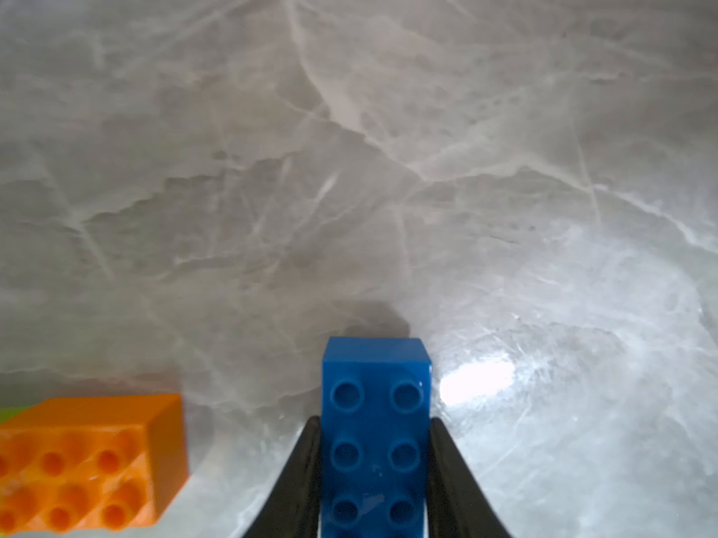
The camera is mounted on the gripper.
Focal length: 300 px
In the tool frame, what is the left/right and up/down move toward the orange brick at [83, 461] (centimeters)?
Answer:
Just 8.8 centimetres left and 0.3 centimetres down.
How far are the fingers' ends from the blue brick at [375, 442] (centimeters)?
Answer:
It measures 1.2 centimetres.
